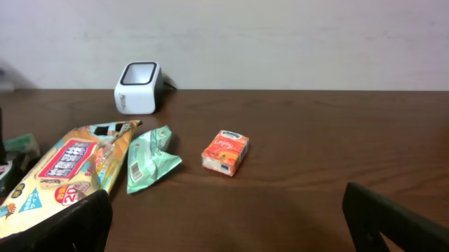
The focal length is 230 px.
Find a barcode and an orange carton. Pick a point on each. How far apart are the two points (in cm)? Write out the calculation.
Barcode: pixel (136, 174), depth ≈ 31.0 cm
Orange carton: pixel (223, 154), depth ≈ 33.2 cm
Offset in the image plane ≈ 12.1 cm
Depth offset = 33.2 - 31.0 = 2.2 cm
Total distance = √(offset in the image plane² + depth offset²) = √(12.1² + 2.2²) = 12.3 cm
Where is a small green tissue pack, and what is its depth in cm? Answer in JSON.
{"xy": [151, 162], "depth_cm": 31.0}
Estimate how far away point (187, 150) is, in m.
0.395
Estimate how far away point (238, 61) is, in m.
0.573
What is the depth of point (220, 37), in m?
0.547
